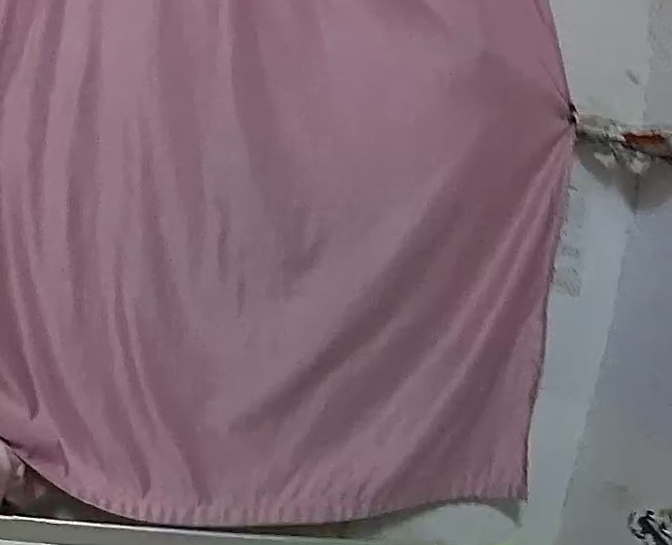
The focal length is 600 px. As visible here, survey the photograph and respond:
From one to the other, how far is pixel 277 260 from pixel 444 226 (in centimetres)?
36.5

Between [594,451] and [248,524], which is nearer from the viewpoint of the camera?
[248,524]

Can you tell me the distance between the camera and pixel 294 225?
1242mm

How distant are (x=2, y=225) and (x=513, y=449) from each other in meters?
1.268

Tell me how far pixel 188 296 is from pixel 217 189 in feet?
0.752

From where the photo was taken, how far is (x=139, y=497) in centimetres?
118.4

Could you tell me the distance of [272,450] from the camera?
1.259 m

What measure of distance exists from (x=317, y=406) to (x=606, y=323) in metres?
0.783

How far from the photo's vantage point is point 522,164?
134.5 centimetres

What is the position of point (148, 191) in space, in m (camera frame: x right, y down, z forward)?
(-0.381, -0.181, 1.196)

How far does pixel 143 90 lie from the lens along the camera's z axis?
46.24 inches

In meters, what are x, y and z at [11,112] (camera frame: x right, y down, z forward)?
(-0.669, -0.382, 1.112)

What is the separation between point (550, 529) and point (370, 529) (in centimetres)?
53.1

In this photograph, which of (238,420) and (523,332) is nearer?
(238,420)

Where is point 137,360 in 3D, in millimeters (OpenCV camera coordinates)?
(-416, 172, 1200)

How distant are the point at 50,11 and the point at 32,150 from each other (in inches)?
12.71

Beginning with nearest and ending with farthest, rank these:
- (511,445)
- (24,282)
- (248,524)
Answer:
(24,282)
(248,524)
(511,445)

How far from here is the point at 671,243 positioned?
1295mm

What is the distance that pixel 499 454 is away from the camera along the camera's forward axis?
1354mm

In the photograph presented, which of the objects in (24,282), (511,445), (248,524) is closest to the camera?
(24,282)

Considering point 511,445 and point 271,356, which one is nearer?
point 271,356

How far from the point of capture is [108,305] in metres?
1.187

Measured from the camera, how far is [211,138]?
1204mm
